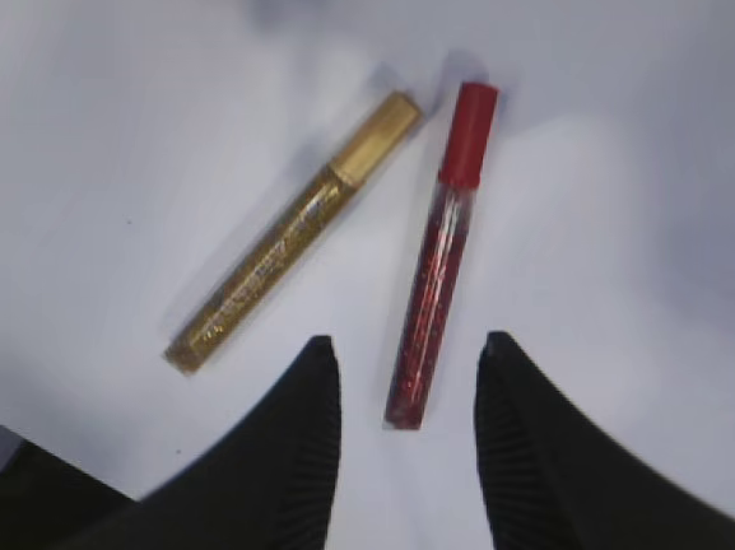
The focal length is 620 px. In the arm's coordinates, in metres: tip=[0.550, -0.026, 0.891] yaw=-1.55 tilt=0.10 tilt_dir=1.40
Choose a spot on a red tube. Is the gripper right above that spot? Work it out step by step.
Red tube: at (440, 256)
Going straight down, the gripper lands at: (426, 185)
Gap right in the image ≈ 0.005 m
Gap up in the image ≈ -0.020 m
Image right, in the arm's axes = (cos(yaw), sin(yaw)) = (cos(-1.55), sin(-1.55)) = (0.021, -1.000)
Image up, in the arm's axes = (-sin(yaw), cos(yaw)) = (1.000, 0.021)
Move = gap right × image right + gap up × image up = 0.005 × (0.021, -1.000) + (-0.020) × (1.000, 0.021) = (-0.020, -0.005) m
Target = tip + move = (0.550, -0.026) + (-0.020, -0.005) = (0.530, -0.031) m
Length of the move = √((-0.020)² + (-0.005)²) = 0.021 m
Lined up (within 0.02 m)? 0.021 ≥ 0.02, so no
